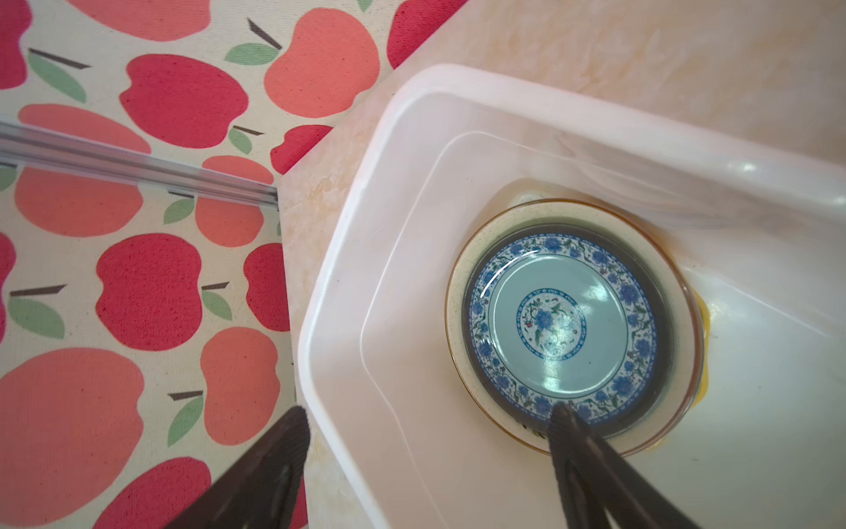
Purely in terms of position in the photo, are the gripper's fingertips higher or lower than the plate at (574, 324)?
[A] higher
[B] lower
B
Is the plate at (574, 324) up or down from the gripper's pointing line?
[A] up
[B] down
B
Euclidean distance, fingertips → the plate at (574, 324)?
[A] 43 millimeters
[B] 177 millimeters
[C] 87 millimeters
B
